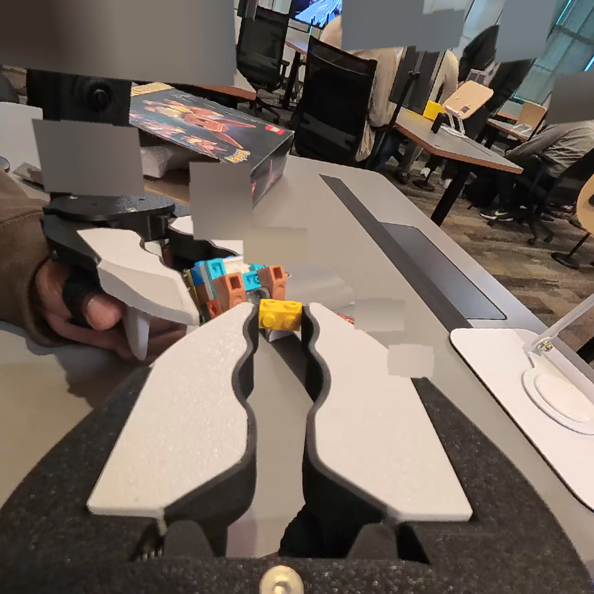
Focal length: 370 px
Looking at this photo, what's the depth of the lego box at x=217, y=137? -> The depth is 547 millimetres.
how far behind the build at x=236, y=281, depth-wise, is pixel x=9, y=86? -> Roughly 1480 millimetres farther from the camera.
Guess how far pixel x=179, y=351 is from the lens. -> Pixel x=179, y=351 sits about 98 millimetres away.
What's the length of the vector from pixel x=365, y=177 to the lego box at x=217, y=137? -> I'd say 423 millimetres.
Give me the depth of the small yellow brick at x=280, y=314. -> 137 millimetres, roughly.
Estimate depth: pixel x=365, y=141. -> Approximately 2331 millimetres.
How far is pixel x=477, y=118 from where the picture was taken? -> Pixel x=477, y=118 sits about 3463 millimetres away.
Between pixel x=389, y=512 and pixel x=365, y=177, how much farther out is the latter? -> Depth difference is 812 millimetres.
